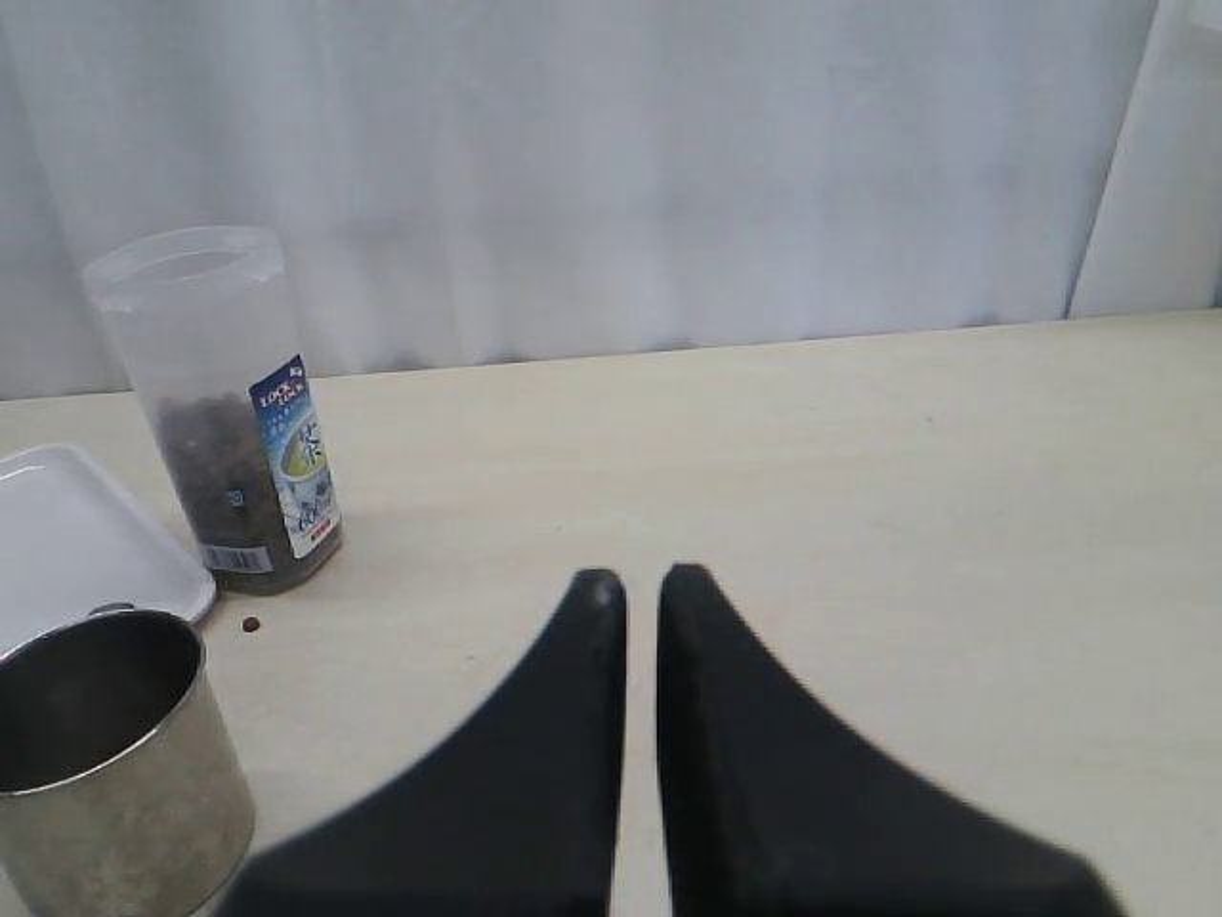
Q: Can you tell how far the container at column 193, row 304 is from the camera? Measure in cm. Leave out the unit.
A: 40.7
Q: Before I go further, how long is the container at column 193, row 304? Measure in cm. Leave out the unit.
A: 18.1
